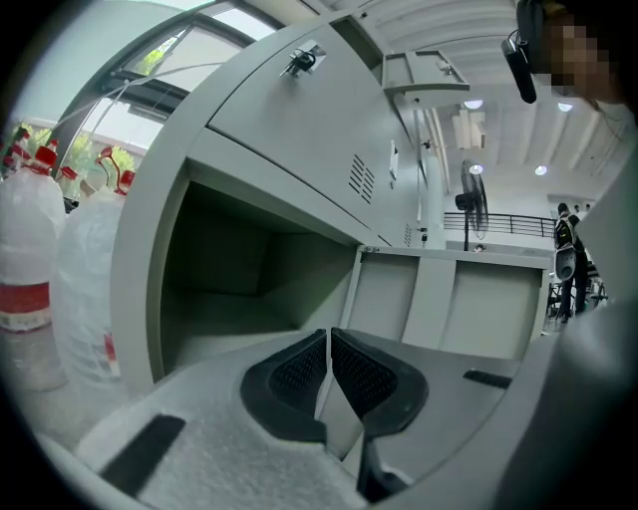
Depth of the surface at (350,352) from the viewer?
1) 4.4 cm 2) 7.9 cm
2
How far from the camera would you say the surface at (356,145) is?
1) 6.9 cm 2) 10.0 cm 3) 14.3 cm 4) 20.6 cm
4
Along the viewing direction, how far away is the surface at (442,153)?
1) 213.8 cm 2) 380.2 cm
2
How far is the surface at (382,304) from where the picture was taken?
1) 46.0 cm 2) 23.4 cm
2
